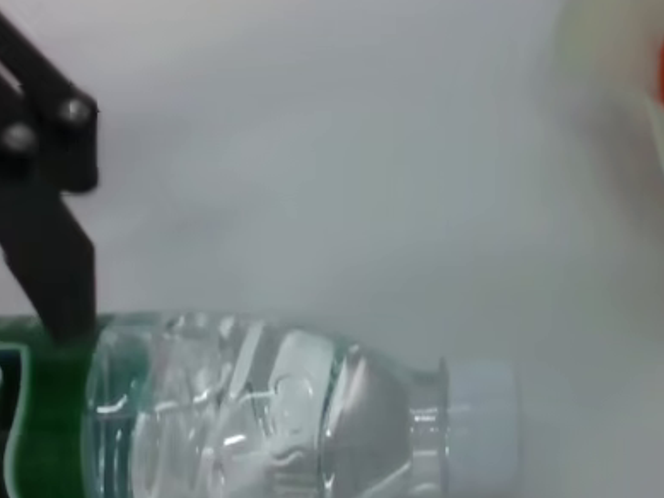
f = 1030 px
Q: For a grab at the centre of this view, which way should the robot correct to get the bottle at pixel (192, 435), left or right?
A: left
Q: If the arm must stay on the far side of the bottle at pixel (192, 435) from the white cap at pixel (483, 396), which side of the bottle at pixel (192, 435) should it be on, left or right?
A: left
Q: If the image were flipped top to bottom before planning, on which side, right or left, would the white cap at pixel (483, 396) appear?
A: right
